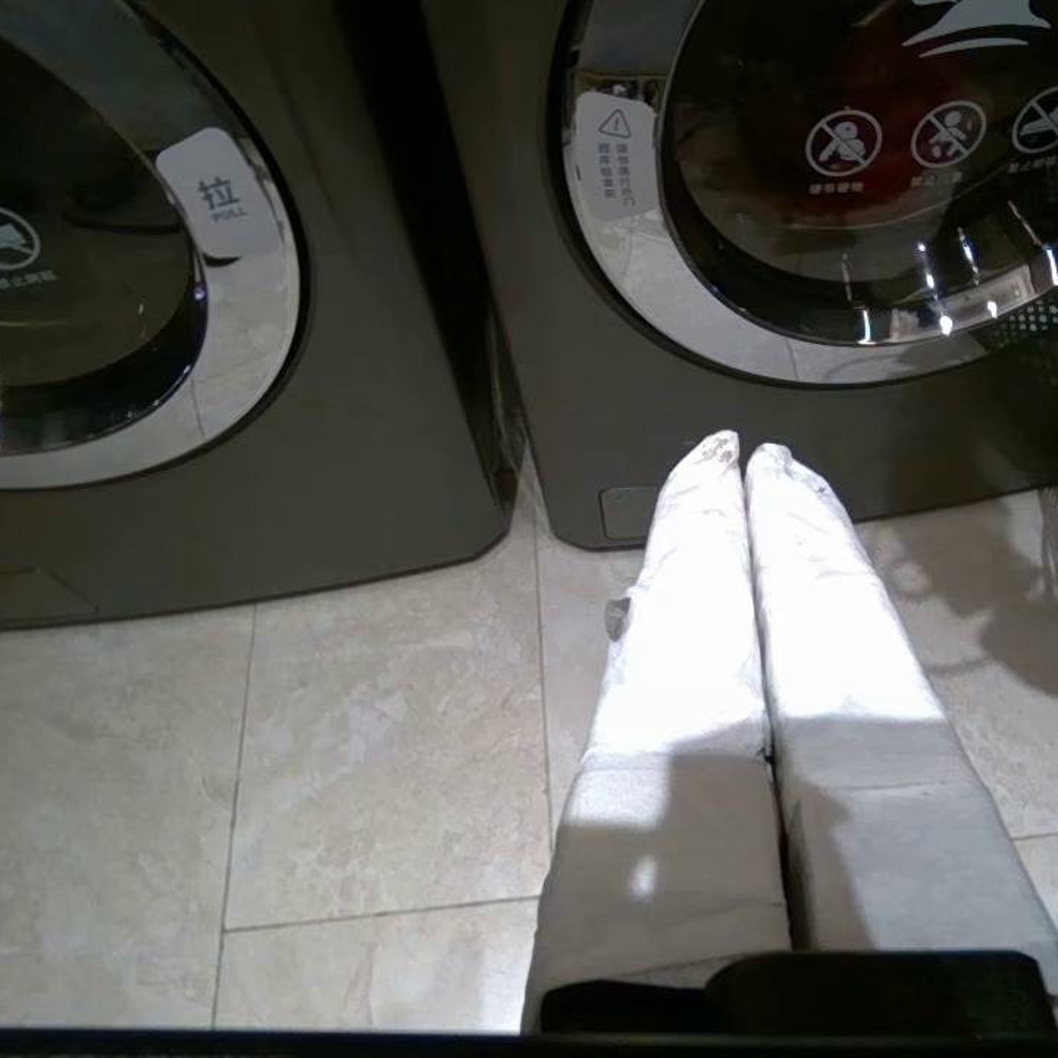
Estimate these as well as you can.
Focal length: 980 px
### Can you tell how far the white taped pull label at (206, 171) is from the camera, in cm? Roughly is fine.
approx. 63cm

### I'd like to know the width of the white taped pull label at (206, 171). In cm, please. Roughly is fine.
approx. 6cm

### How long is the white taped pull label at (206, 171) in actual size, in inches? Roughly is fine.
approx. 4in

